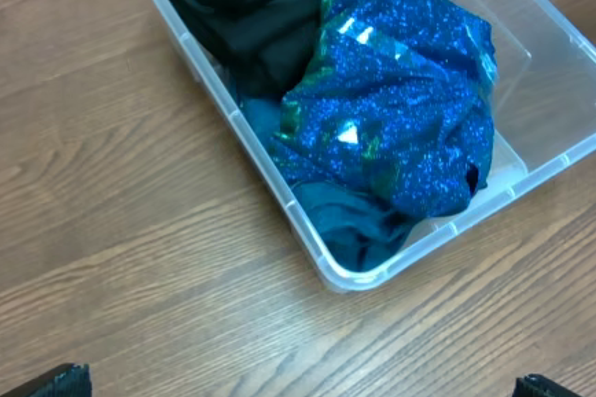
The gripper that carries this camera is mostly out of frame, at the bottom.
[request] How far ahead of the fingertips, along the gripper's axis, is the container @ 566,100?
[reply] around 31.5 centimetres
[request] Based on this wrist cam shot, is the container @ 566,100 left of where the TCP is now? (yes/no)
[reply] no
